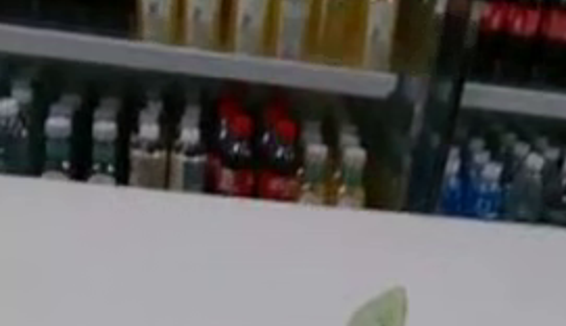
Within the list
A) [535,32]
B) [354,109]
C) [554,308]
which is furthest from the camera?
[354,109]

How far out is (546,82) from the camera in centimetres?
124.3

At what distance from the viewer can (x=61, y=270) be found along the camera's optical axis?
0.37 meters

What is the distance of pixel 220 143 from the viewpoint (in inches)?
47.89

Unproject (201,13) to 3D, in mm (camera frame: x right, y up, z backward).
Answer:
(-128, 238, -1139)

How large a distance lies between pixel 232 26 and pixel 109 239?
2.616 ft

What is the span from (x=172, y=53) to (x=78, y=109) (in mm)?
246

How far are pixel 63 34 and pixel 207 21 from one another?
0.22 m

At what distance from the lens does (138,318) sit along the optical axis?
0.34 meters

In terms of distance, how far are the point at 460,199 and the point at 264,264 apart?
0.94m

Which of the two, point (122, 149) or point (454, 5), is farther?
point (122, 149)

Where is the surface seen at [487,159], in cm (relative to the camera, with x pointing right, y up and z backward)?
(40.3, 0.6, -132.9)

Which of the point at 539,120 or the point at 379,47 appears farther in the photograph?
the point at 539,120

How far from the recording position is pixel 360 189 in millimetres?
1262

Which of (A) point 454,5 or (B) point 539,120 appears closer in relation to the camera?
(A) point 454,5

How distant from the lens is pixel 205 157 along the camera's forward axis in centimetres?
120.9

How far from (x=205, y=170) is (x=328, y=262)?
0.83m

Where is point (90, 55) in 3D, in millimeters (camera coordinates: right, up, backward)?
(-299, 167, -1123)

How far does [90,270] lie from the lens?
14.65 inches

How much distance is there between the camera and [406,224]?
474 mm

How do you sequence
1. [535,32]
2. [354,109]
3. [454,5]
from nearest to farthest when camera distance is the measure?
[454,5] < [535,32] < [354,109]

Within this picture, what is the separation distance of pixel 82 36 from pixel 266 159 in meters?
0.36

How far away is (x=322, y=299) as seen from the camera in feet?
1.23
